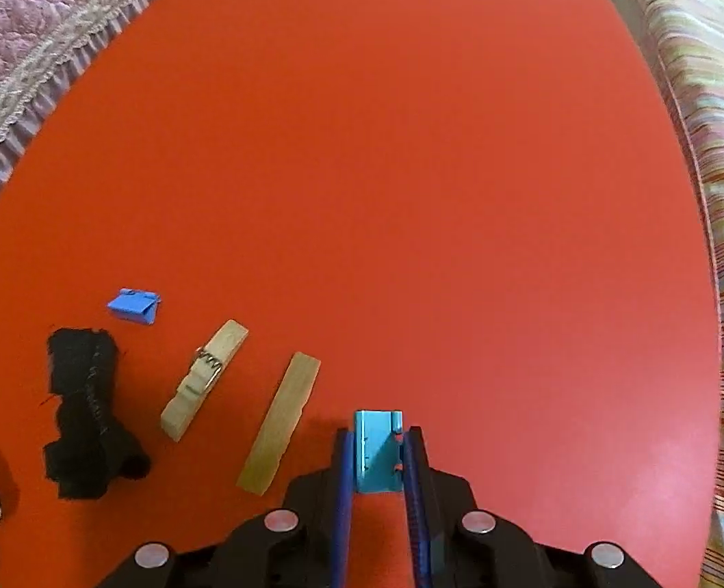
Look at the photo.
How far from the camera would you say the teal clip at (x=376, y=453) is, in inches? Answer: 4.5
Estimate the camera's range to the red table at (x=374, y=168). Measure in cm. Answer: 21.5
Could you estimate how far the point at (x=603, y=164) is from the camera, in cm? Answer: 20.4
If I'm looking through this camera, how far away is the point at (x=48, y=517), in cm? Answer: 15.3
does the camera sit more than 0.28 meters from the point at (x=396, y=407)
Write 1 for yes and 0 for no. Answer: 0
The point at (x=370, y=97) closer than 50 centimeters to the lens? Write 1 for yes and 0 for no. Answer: 1
